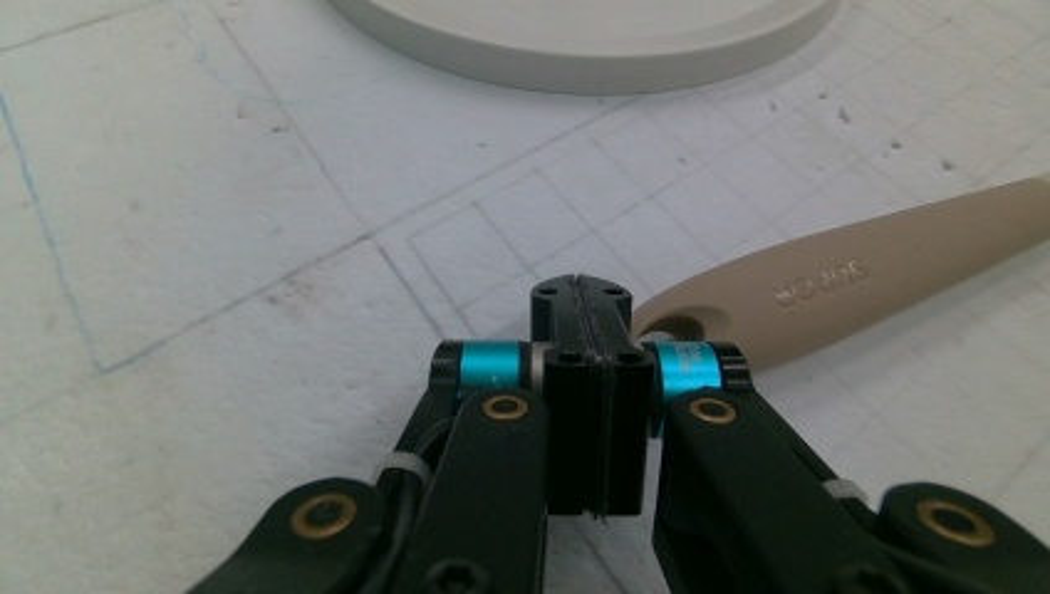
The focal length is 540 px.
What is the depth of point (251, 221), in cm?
13.5
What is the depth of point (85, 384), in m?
0.11
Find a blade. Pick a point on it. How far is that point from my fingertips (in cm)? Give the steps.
Where the fingertips would meet: pixel (571, 332), depth ~ 11.4 cm
Blade: pixel (781, 303), depth ~ 10.7 cm
Ahead = object depth - fingertip depth = 10.7 - 11.4 = -0.7 cm
Right of the fingertips ~ 4.1 cm
Down from the fingertips ~ -0.6 cm
Straight-line distance = sqrt(ahead**2 + right**2 + down**2) = sqrt((-0.7)**2 + 4.1**2 + (-0.6)**2) = 4.2 cm
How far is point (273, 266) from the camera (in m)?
0.13
